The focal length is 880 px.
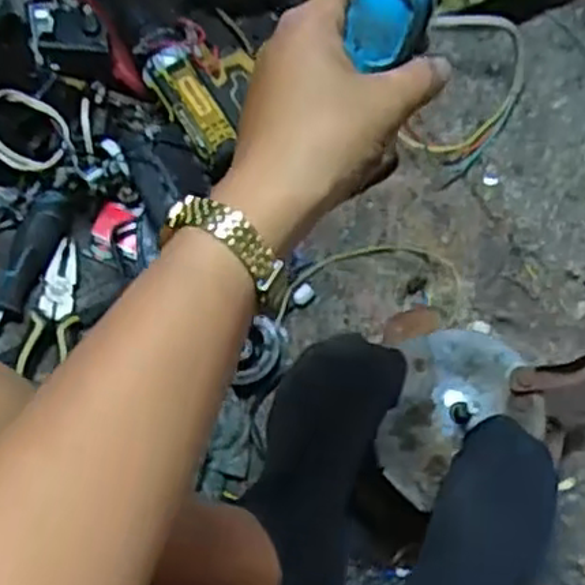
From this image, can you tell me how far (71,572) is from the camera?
263 mm

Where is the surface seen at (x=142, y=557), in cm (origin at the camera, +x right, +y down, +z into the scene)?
(-5.0, 8.8, 28.5)

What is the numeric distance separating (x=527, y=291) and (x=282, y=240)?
0.487 meters

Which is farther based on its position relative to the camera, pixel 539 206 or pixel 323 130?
pixel 539 206

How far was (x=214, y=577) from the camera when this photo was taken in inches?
20.02

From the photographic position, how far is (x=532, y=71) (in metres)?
0.853

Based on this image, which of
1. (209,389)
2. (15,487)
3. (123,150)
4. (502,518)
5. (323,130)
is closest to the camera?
(15,487)

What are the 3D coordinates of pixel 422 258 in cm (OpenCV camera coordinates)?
(11.6, -3.0, 78.9)

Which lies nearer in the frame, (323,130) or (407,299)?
(323,130)

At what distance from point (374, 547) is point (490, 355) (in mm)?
182

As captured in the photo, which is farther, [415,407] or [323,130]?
[415,407]

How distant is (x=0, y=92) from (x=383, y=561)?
498 mm

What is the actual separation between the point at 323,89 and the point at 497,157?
19.41 inches

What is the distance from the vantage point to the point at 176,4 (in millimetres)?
866

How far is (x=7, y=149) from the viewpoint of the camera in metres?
0.730

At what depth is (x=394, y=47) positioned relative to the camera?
1.231 feet

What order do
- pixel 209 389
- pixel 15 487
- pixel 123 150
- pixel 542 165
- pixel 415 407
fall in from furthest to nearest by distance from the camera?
pixel 542 165, pixel 123 150, pixel 415 407, pixel 209 389, pixel 15 487

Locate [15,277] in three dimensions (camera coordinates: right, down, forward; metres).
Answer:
(-0.238, -0.013, 0.754)

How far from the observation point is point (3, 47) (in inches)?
31.64

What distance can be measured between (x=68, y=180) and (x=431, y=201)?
0.321 m

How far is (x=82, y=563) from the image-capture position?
0.871 ft

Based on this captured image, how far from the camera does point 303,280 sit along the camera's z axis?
780 millimetres

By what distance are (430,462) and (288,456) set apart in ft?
0.357
